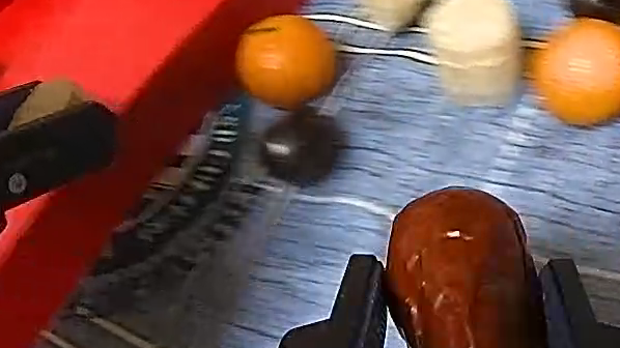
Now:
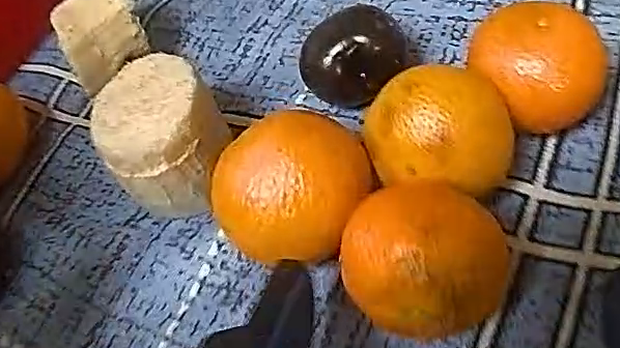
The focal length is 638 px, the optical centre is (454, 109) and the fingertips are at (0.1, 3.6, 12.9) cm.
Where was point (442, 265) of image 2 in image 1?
out of view
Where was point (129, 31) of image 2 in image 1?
out of view
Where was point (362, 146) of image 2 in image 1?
out of view
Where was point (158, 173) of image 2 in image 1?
[490, 64]
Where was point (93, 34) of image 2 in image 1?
out of view
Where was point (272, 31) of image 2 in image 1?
out of view
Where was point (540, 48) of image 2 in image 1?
out of view
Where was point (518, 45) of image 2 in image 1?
out of view
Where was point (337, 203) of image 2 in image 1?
out of view
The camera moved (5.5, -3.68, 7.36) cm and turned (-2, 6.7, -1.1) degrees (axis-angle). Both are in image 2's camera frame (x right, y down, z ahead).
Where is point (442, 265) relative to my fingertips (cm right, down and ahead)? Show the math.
Match in image 1: out of view, so can't triangulate
Depth ~ 11.1 cm
Right of the camera = (x - centre x) * depth / focal length = (442 - 454) * 11.1 / 638 = -0.2 cm
Down from the camera = (y - centre y) * depth / focal length = (265 - 109) * 11.1 / 638 = 2.7 cm
Offset = (right, down, depth) - fingertips = (-0.2, 2.7, 11.1) - (0.1, 3.6, 12.9) = (-0.3, -0.9, -1.8) cm
Would closing now pinch that exact spot? maybe
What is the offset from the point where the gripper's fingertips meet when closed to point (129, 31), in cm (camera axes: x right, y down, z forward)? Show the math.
Match in image 1: out of view, so can't triangulate
Depth ~ 16.9 cm
Right of the camera ~ -9.6 cm
Down from the camera ~ -2.3 cm
Offset = (right, down, depth) - fingertips = (-9.6, -2.3, 16.9) - (0.1, 3.6, 12.9) = (-9.7, -5.9, 4.0) cm
Would closing now pinch that exact spot? no
